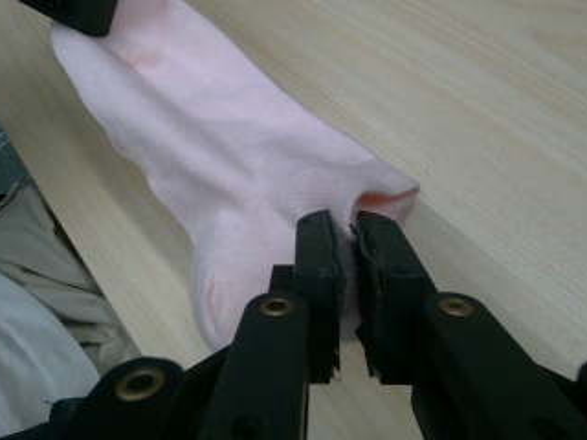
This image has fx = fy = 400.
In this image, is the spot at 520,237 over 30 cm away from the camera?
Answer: no
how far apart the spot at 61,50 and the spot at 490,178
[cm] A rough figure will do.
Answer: roughly 19 cm
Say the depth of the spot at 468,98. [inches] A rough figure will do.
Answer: roughly 7 in
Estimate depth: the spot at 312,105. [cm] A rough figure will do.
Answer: roughly 21 cm
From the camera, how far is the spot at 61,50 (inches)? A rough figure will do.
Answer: roughly 7 in
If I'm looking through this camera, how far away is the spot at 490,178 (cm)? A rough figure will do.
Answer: roughly 17 cm
